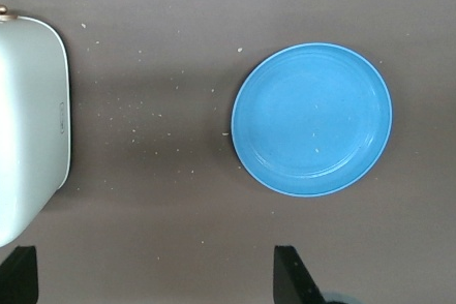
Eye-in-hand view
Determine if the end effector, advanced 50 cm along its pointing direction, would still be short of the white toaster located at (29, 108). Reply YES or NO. NO
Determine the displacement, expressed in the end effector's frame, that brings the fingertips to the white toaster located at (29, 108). It's 13.8 cm to the left, 3.7 cm up and 22.7 cm forward.
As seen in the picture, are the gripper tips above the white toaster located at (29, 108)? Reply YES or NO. NO.
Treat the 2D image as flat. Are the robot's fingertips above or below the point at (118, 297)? In the 2D image, the robot's fingertips are above the point at (118, 297).
